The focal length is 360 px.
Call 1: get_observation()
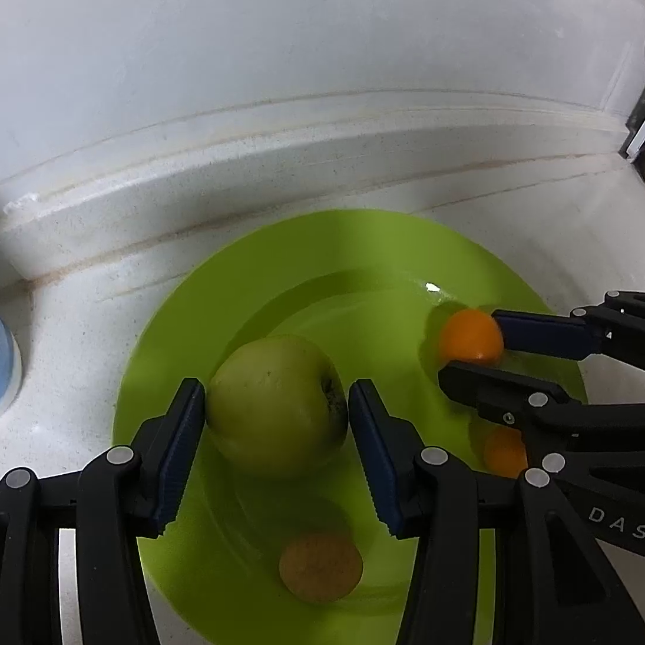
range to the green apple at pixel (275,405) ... 94 mm
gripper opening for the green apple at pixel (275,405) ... 43 mm
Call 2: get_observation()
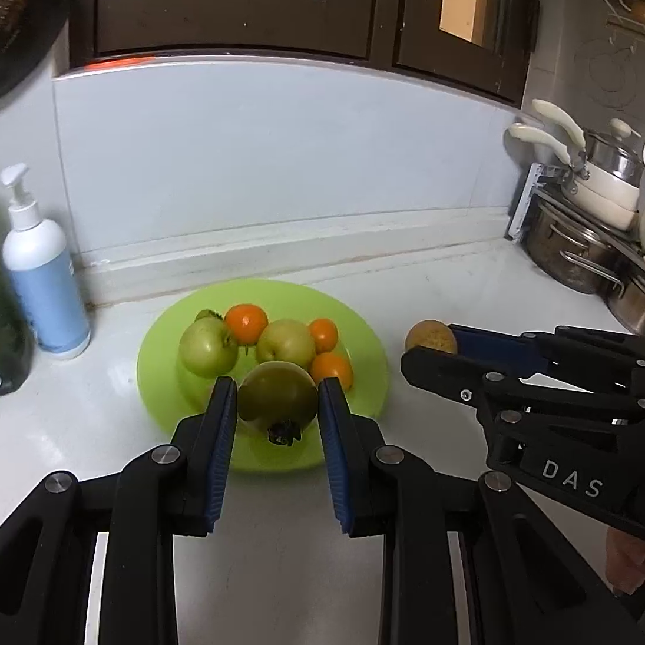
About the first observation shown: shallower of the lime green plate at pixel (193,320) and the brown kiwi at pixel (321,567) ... The brown kiwi
